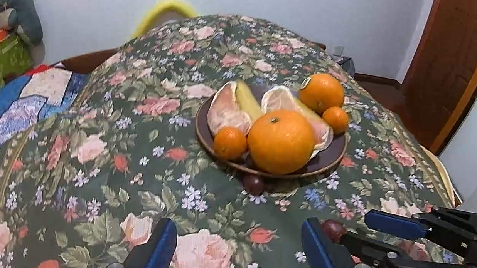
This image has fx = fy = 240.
[request] Which lies at a shorter distance from the camera: the large orange at (x=281, y=138) or the brown round plate at (x=328, y=159)? Return JSON.
[reply] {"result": "large orange"}
[request] I need the width of the large orange at (x=281, y=138). (Unit: centimeters) Roughly is fine. Return JSON.
[reply] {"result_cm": 6}
[request] I'm wondering how far the large orange at (x=281, y=138) is from the brown round plate at (x=328, y=159). (Unit: centimeters) Roughly is fine. Return JSON.
[reply] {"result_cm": 8}
